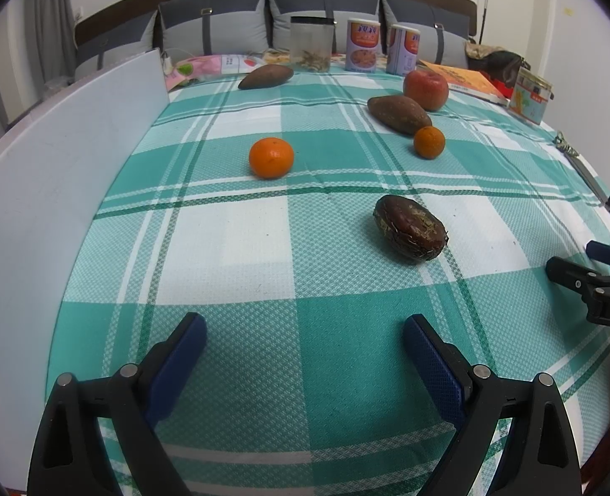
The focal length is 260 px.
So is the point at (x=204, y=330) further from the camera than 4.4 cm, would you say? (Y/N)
Y
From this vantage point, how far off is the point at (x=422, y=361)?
8.8 cm
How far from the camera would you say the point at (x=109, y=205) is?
17.1 cm
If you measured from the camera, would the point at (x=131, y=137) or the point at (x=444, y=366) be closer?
the point at (x=444, y=366)
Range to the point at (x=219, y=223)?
15.6 cm
